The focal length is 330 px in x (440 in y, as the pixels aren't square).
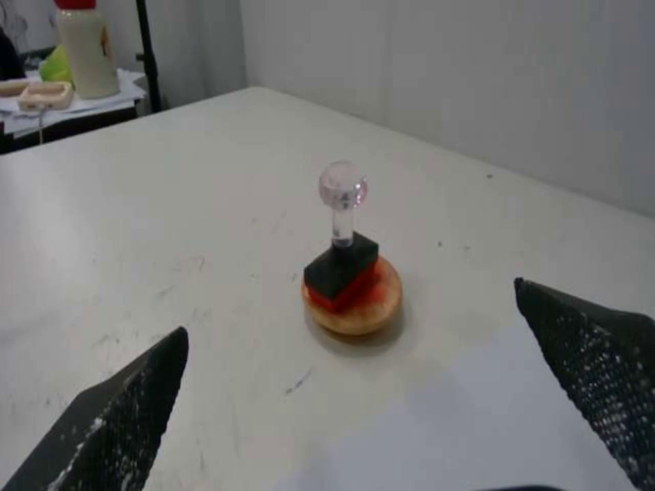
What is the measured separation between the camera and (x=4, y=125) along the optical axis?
0.625m

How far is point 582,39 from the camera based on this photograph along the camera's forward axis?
0.981 feet

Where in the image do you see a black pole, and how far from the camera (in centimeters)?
(147,54), 78.8 centimeters

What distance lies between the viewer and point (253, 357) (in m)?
0.204

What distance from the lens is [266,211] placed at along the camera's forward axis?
320 mm

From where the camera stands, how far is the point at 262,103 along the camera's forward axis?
573 millimetres

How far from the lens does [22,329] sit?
0.714 ft

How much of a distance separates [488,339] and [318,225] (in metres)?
0.159

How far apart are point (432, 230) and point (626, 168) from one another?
7.54 inches

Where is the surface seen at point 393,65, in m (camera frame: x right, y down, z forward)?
(0.088, -0.184, 0.445)

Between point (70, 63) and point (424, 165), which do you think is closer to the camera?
point (424, 165)

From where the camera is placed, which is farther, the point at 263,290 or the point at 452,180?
the point at 452,180

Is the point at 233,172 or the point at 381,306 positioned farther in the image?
the point at 233,172

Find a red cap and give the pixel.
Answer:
(75, 3)

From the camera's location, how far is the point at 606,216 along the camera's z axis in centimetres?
31.4

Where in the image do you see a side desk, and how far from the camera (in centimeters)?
[75, 108], 71.1 centimeters

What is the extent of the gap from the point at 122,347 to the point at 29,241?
16.0cm

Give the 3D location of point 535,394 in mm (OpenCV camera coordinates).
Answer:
(120, 64, 189)

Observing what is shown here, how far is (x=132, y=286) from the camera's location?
0.247 m

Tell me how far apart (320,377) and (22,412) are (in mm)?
162
